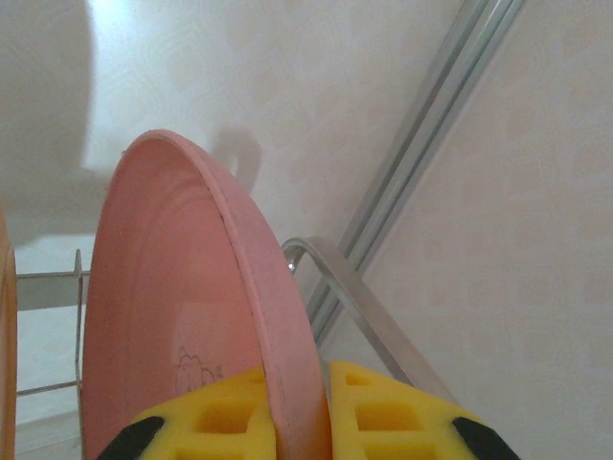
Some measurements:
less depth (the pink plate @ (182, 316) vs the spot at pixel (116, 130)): the pink plate @ (182, 316)
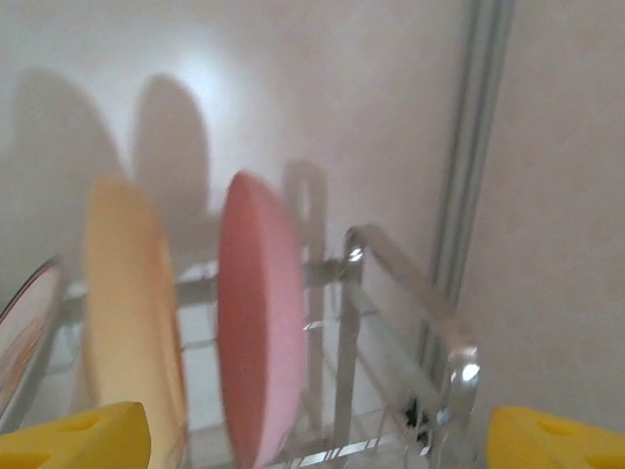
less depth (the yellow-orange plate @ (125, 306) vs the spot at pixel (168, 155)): the yellow-orange plate @ (125, 306)
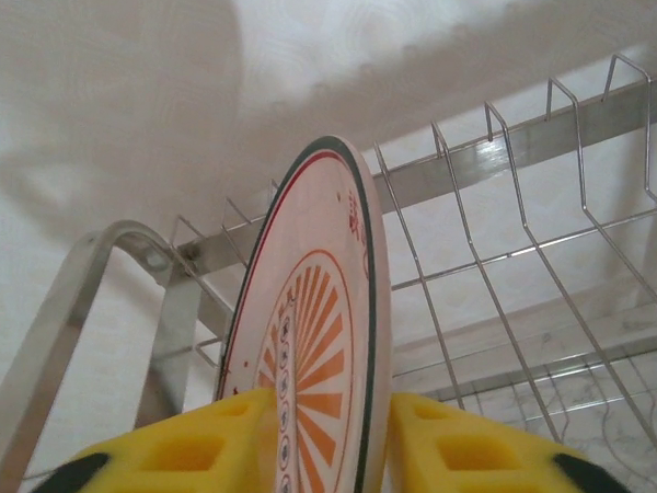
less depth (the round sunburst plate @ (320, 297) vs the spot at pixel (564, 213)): the round sunburst plate @ (320, 297)
